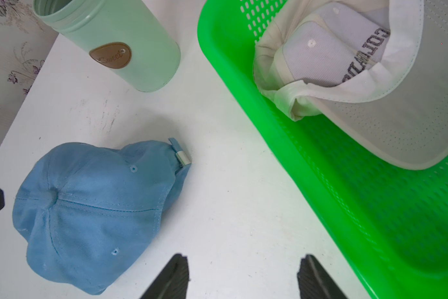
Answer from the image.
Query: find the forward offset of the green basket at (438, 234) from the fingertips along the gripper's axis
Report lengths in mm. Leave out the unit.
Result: 81
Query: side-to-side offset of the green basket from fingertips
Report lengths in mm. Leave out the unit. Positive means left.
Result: -181
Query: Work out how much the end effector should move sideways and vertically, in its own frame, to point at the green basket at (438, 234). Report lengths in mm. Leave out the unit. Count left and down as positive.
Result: [-181, 71]
